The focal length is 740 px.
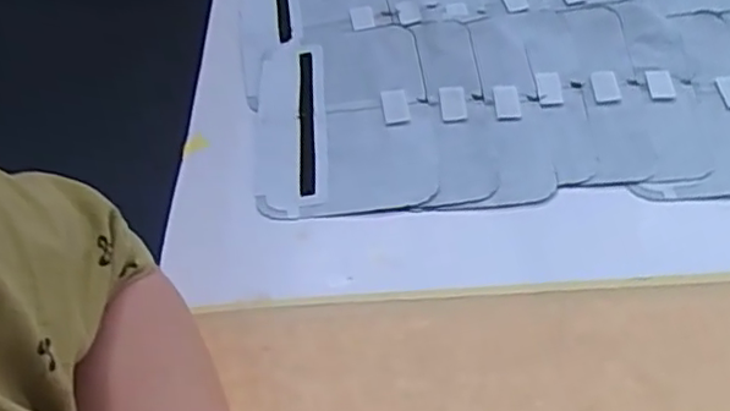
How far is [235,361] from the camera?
436 millimetres

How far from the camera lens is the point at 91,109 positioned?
3.737 ft

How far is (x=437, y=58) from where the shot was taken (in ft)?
1.97

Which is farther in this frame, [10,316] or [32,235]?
[32,235]

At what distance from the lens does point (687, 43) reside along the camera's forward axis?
0.61 meters

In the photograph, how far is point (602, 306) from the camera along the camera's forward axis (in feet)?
1.46

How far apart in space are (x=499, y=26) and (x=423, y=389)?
34.1 centimetres

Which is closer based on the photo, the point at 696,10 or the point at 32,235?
the point at 32,235

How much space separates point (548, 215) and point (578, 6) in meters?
0.24

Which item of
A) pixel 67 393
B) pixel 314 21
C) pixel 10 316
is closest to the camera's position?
pixel 10 316

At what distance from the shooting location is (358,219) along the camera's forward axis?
50.2 cm

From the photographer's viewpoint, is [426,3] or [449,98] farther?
[426,3]

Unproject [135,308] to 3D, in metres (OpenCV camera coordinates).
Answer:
(-0.120, 0.054, 0.390)

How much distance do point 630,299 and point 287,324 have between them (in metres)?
0.21

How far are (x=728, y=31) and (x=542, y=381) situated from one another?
0.39 m

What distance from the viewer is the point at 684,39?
0.61 meters

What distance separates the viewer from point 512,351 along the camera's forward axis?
0.43m

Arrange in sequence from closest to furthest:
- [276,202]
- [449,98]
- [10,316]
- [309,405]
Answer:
[10,316] → [309,405] → [276,202] → [449,98]

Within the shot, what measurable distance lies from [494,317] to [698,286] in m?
0.13

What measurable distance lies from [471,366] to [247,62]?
350 mm

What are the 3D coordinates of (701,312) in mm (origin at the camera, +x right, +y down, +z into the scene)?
(205, 65, 439)

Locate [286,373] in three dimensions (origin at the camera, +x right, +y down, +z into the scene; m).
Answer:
(-0.045, 0.098, 0.428)

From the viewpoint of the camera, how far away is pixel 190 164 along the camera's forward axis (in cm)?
55.7
